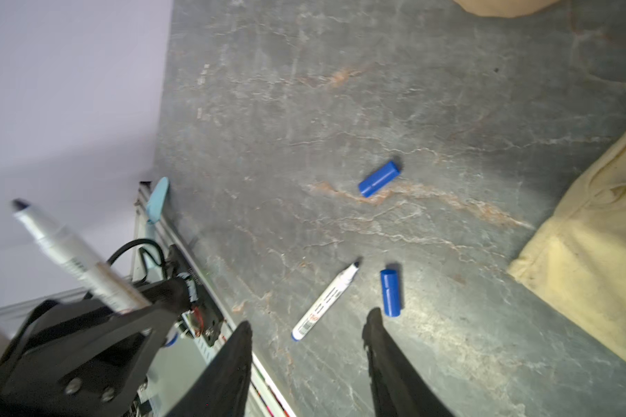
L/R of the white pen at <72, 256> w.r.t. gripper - left
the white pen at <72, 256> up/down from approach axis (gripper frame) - up: 10 millimeters
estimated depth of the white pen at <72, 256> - 119 millimeters
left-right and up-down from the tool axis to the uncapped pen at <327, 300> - right: 20 millimeters / down: 99 millimeters
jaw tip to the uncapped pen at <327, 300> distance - 145 millimeters
